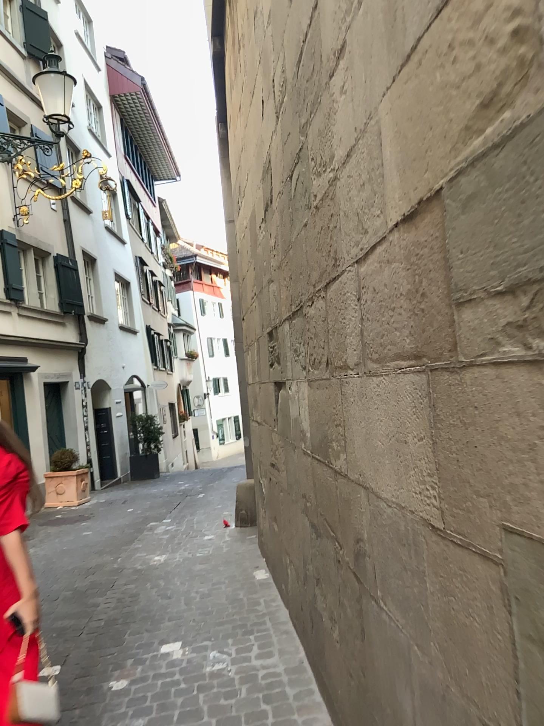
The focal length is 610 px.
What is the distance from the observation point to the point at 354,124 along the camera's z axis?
1.49 metres

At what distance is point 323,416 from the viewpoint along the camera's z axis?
210 centimetres

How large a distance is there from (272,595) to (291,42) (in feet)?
10.2

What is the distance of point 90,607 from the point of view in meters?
4.09

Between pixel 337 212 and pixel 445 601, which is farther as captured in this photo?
pixel 337 212

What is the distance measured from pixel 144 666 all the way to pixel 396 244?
269 cm

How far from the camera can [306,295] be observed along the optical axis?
230cm

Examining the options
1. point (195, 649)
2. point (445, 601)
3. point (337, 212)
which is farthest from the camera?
point (195, 649)

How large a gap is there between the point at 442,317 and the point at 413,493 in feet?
1.30

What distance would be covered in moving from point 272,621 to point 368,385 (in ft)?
7.76

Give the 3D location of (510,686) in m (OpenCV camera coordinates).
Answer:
(0.36, 0.50, 0.92)

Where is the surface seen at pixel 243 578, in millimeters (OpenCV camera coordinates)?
(-190, 1572, 4262)

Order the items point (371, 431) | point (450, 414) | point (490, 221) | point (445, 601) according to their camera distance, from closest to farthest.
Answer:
point (490, 221), point (450, 414), point (445, 601), point (371, 431)

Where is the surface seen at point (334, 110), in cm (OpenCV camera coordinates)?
(18, -68, 168)

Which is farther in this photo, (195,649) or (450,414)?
(195,649)

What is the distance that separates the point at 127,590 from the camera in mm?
4336

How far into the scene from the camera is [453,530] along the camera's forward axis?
106 centimetres

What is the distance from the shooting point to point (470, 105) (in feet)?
2.96

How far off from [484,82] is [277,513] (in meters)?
3.11

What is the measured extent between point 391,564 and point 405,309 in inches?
24.8

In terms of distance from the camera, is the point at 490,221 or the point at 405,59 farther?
the point at 405,59

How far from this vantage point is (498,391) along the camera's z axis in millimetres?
875

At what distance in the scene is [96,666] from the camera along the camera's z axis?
3156 millimetres
